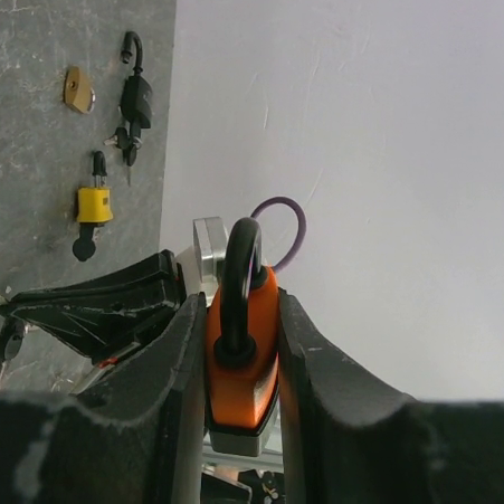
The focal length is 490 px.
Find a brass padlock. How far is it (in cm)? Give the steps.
Position in the image: (79, 93)
Opposite edges: (79, 69), (79, 112)
Size in pixels = 112 − 69 = 43 px
Actual size ≈ 3.9 cm
Distance = focal length × actual size / size in pixels = 490 × 3.9 / 43 = 44.4 cm
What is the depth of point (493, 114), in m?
0.825
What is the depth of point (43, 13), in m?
0.403
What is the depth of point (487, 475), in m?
0.030
